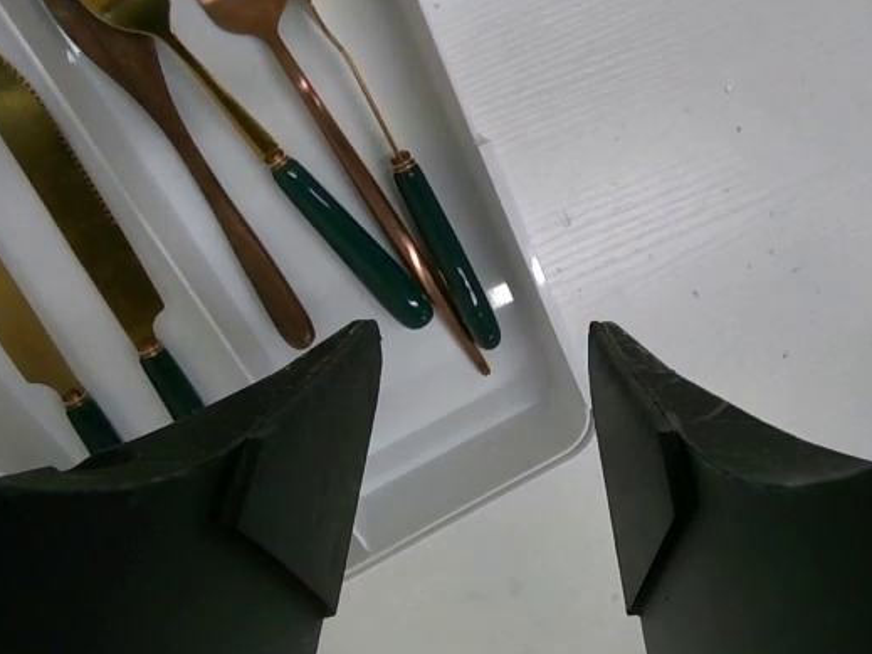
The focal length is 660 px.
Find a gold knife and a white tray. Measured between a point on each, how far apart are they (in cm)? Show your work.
Gold knife: pixel (24, 123), depth ≈ 19.9 cm
White tray: pixel (461, 434), depth ≈ 29.0 cm
Difference across the image ≈ 17.4 cm
Depth difference = 29.0 - 19.9 = 9.1 cm
Straight-line distance = √(difference across the image² + depth difference²) = √(17.4² + 9.1²) = 19.6 cm
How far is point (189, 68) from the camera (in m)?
0.21
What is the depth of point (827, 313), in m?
0.34
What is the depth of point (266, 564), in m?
0.08
